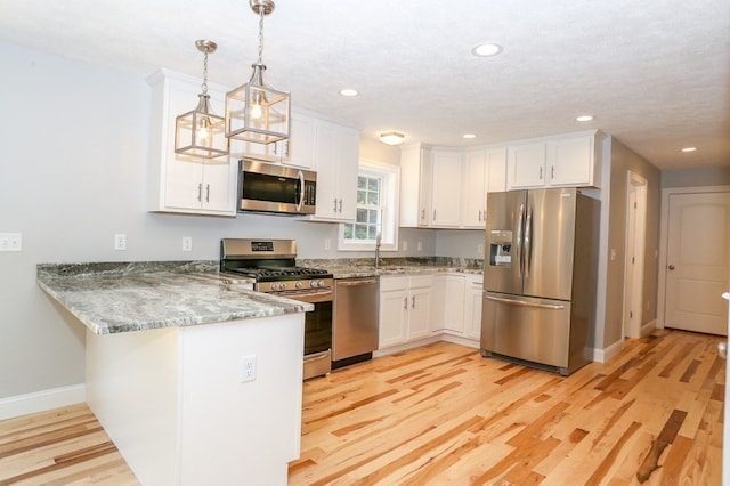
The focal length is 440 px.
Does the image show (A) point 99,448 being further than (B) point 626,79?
No

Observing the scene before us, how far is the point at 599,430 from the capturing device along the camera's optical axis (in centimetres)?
284

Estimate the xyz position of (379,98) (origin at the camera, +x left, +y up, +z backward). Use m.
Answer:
(-0.11, 1.13, -3.48)

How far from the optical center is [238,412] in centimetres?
189

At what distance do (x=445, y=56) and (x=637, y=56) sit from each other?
3.58 ft

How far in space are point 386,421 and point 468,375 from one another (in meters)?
1.26

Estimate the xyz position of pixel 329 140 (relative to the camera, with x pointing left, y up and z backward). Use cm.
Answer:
(33, 94, -409)

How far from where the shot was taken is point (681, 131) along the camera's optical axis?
13.6ft

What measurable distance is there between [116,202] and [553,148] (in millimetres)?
3920

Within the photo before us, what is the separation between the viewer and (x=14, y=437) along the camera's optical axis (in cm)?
252

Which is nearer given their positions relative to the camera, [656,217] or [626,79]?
[626,79]

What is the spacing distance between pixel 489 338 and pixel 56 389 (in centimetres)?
360

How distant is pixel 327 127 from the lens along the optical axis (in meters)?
4.07

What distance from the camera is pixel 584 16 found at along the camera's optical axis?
214cm

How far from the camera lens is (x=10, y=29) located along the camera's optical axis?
8.16 ft

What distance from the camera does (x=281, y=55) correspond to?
2703 millimetres

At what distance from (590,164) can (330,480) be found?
361cm

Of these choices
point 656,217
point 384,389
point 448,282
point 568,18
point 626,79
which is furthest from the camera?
point 656,217

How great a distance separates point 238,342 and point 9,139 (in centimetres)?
213

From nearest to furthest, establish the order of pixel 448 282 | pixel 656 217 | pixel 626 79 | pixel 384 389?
pixel 626 79 < pixel 384 389 < pixel 448 282 < pixel 656 217

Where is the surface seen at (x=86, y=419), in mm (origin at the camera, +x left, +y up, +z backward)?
(1745, -1102, -2779)

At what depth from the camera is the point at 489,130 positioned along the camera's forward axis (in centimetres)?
434

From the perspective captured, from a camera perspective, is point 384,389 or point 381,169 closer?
point 384,389
